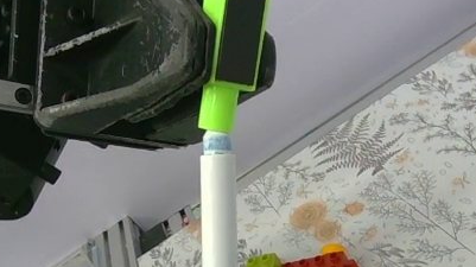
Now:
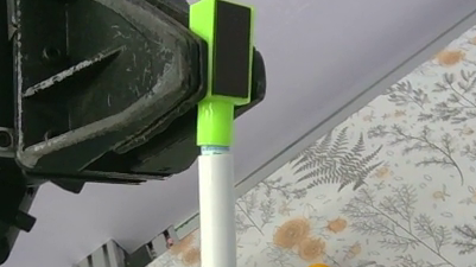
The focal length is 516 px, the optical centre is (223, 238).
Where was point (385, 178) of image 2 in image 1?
[405, 164]
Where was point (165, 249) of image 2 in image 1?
[181, 228]
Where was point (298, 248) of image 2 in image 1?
[314, 229]
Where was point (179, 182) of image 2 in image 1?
[193, 157]
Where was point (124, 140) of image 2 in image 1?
moved
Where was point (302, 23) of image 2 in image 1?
[329, 8]
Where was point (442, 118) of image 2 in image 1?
[465, 107]
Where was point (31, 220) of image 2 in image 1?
[56, 172]
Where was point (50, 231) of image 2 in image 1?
[68, 205]
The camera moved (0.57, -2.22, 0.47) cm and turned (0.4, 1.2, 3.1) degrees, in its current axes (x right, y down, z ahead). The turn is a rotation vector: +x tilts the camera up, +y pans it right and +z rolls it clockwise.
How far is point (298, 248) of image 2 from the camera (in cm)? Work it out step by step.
Same point in image 1: (314, 229)
Lens distortion: small
With the camera's turn undone = (314, 229) rotated by (-0.4, -1.2, -3.1) degrees = (302, 228)
Parallax in y = 228 - 248 = -20 px
Pixels from centre = 228 - 238 = -10 px
Depth = (focal length · move down - pixels from centre · move ahead) / parallax = (516 · (-2.22) - (-10) · 0.47) / (-20) = (-1145.52 - (-4.7)) / (-20) = -1140.82 / (-20) = 57.0 cm
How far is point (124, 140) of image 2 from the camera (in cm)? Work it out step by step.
Same point in image 1: it moved, so can't triangulate
Depth ≈ 15.1 cm
